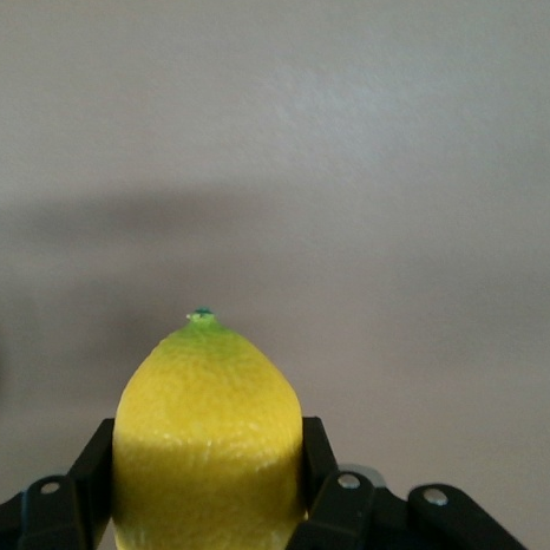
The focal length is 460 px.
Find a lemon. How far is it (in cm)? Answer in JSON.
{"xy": [209, 420], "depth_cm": 11.6}
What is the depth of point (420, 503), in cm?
10.2
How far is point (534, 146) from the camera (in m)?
0.283
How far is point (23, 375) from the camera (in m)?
0.326
